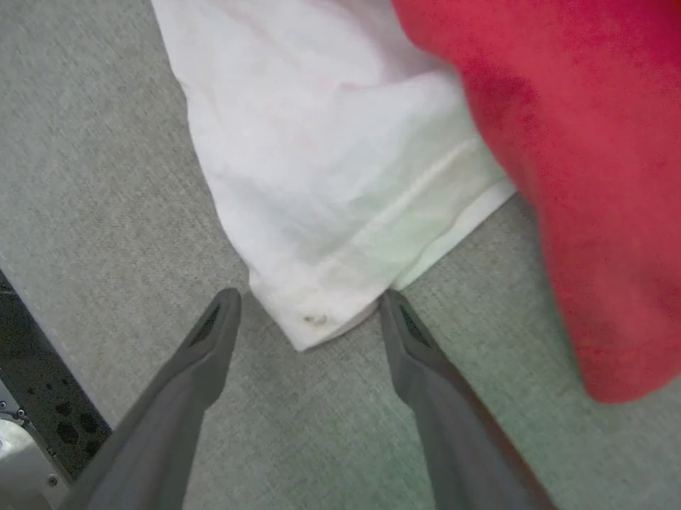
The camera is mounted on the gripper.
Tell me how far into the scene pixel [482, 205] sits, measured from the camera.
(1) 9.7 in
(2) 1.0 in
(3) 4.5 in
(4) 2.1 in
(3)
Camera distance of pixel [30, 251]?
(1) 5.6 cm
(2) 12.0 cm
(2)
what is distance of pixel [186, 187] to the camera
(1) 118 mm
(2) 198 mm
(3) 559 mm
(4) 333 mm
(1)
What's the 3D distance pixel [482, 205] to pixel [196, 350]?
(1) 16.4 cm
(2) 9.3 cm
(2)
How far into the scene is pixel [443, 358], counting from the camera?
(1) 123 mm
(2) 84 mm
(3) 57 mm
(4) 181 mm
(2)
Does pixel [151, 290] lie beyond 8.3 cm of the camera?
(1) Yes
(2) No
(1)
